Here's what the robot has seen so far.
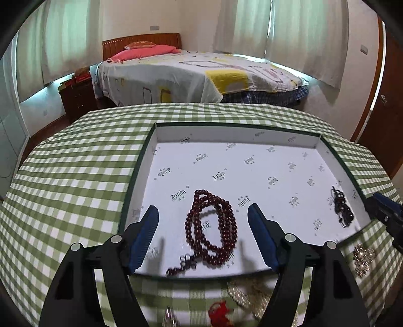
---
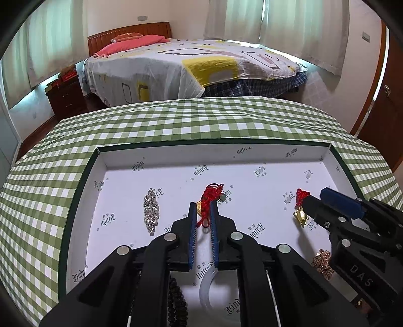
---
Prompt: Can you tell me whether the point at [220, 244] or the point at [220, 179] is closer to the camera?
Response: The point at [220, 244], it seems.

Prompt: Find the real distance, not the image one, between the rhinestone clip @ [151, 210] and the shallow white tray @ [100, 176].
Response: Just about 8.3 centimeters.

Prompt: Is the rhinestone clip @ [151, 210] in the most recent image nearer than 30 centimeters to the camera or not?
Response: yes

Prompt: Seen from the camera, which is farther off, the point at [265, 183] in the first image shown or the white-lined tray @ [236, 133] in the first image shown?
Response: The white-lined tray @ [236, 133] in the first image shown is farther.

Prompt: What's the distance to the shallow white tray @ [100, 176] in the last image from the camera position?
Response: Maybe 16.0 centimeters.

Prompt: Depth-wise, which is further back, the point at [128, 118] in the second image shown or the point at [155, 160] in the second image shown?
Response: It would be the point at [128, 118] in the second image shown.

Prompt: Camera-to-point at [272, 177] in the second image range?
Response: Somewhere near 17.7 centimeters.

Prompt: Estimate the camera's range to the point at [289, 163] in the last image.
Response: 19.3 centimeters from the camera.

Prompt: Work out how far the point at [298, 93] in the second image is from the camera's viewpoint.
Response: It's about 126.9 centimeters away.

